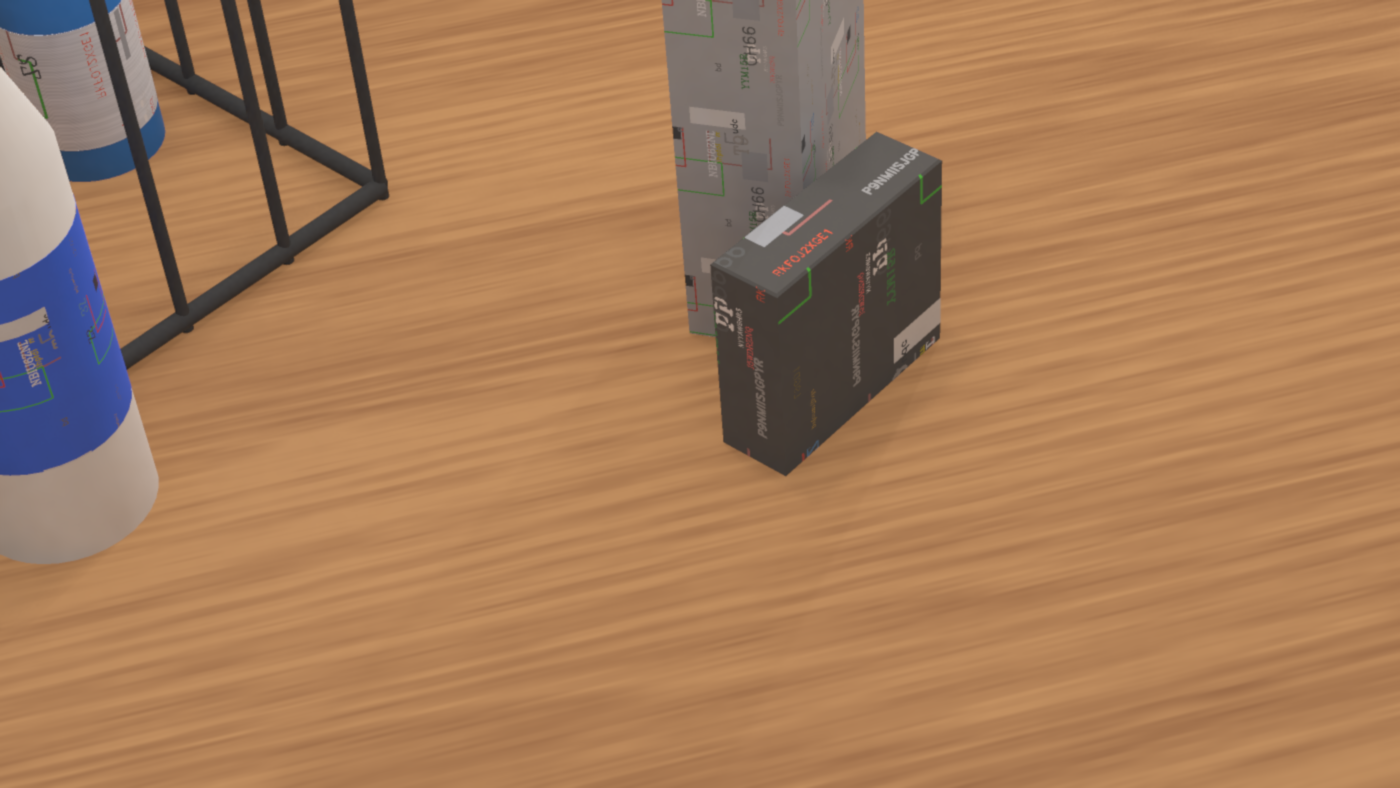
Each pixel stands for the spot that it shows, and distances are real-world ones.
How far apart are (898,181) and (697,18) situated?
0.083 metres

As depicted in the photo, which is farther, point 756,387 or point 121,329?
point 121,329

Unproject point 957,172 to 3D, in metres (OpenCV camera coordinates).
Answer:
(0.095, -0.082, 0.880)

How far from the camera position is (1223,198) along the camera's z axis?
86.0 centimetres

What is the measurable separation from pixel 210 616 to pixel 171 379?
11.5cm

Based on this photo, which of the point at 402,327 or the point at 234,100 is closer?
the point at 402,327

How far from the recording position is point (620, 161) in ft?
2.944

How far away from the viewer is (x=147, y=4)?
0.996 meters

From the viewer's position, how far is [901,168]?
75.7 cm

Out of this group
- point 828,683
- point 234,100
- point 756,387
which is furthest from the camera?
point 234,100

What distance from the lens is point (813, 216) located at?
0.742 m

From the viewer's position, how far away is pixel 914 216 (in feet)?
2.499

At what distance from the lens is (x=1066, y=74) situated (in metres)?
0.921

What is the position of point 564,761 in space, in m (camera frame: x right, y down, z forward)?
(-0.039, 0.106, 0.689)

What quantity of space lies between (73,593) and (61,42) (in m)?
0.226

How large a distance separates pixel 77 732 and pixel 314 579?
0.087 m

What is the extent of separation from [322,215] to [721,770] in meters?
0.293

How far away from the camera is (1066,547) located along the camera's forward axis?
0.739m

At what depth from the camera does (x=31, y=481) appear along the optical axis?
735 millimetres

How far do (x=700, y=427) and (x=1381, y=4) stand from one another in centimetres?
35.3

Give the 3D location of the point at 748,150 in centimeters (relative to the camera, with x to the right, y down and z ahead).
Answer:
(1.5, -7.8, 75.9)

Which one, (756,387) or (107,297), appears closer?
(756,387)

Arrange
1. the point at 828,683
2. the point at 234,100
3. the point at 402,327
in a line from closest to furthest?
the point at 828,683 → the point at 402,327 → the point at 234,100
